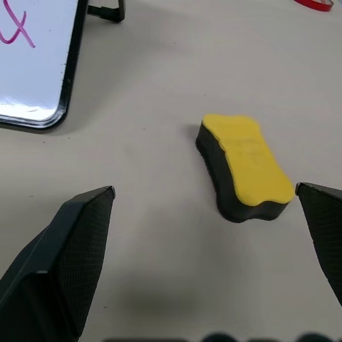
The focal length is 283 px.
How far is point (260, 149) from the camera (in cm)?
15.9
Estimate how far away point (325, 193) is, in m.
0.08
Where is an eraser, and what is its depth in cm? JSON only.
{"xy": [246, 165], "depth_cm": 14.8}
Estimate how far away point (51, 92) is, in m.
0.15
